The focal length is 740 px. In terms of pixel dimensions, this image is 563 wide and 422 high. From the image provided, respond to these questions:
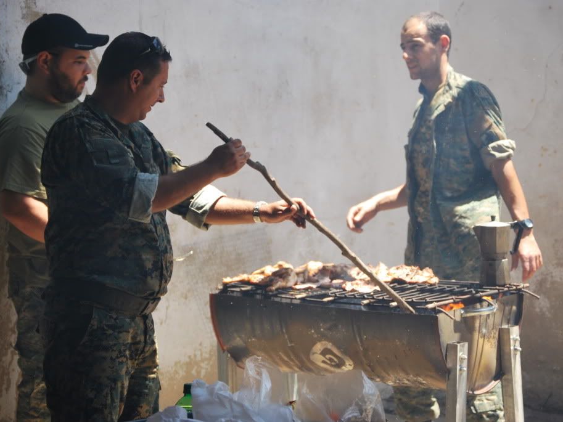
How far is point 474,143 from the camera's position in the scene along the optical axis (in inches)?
189

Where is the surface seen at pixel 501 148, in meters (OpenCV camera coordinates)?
(1.38, -0.40, 4.64)

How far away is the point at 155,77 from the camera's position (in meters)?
2.94

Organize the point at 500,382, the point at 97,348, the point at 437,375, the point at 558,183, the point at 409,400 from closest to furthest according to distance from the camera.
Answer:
the point at 97,348, the point at 437,375, the point at 500,382, the point at 409,400, the point at 558,183

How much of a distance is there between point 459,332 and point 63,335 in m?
1.79

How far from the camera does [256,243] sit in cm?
570

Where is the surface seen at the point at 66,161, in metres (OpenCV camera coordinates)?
(-0.80, -0.19, 2.76)

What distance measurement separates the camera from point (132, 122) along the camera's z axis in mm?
3016

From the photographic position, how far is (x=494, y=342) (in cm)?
374

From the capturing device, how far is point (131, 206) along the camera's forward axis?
2.67m

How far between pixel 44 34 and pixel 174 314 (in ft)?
7.19

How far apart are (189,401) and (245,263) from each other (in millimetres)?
2430

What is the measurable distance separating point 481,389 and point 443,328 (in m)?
0.57

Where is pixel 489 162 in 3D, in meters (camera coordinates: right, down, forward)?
(1.32, -0.30, 4.68)

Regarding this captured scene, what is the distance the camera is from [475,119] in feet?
15.6

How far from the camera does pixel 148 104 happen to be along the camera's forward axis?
298cm

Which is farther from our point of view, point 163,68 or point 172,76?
point 172,76

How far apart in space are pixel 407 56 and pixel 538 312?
2.45 metres

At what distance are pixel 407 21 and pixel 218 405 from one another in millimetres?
3340

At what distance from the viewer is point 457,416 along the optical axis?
11.0ft

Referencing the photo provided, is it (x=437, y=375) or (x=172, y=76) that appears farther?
(x=172, y=76)

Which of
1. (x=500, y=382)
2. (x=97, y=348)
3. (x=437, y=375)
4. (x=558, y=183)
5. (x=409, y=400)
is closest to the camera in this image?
(x=97, y=348)

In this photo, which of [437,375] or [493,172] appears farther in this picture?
[493,172]
